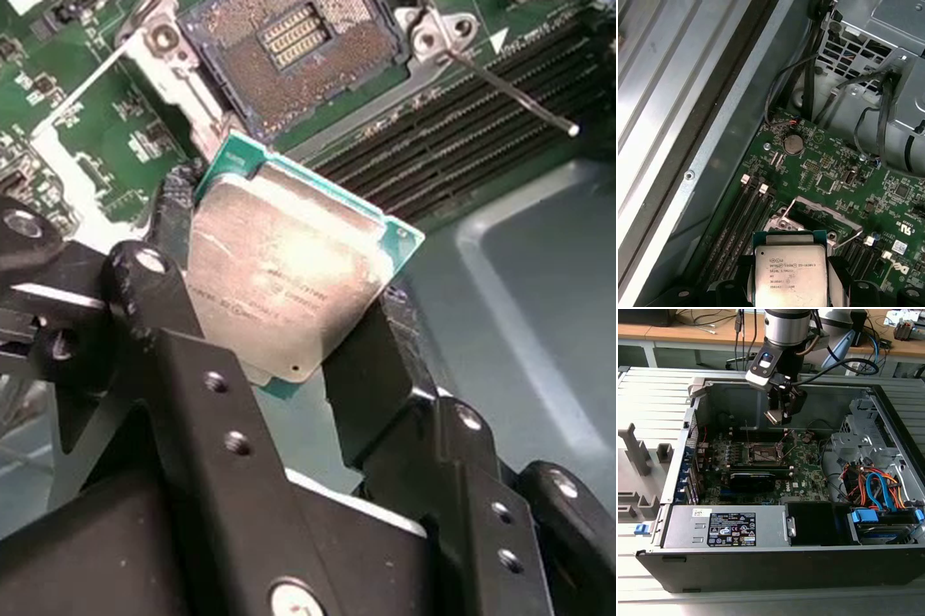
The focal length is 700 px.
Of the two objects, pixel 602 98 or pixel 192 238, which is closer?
pixel 192 238

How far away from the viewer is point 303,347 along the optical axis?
15.2cm

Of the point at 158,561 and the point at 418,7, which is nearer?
the point at 158,561

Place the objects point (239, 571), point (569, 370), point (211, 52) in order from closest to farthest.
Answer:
point (239, 571)
point (569, 370)
point (211, 52)

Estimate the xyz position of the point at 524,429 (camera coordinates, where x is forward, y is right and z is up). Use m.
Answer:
(0.189, 0.056, -0.031)

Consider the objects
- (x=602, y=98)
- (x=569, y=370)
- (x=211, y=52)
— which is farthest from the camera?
(x=602, y=98)

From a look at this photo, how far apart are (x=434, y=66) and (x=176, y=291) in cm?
16.3

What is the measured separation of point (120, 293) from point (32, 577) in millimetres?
55

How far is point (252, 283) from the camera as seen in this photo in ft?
0.48

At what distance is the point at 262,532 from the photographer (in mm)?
70

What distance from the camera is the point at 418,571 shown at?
8.6 centimetres

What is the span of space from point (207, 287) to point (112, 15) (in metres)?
0.13

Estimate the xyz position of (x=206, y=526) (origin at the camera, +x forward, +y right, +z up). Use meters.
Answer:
(0.069, -0.010, -0.022)

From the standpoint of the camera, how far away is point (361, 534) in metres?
0.09

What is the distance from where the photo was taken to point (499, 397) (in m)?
0.20

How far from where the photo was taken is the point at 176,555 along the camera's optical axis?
71 millimetres

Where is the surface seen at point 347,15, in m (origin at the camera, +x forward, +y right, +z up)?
(0.226, 0.012, 0.093)

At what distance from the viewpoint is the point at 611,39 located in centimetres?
23.2

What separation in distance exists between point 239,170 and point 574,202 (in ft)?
0.51

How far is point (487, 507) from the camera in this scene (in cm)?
9.7

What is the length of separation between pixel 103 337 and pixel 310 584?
0.201 ft

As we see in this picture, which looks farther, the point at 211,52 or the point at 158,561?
the point at 211,52
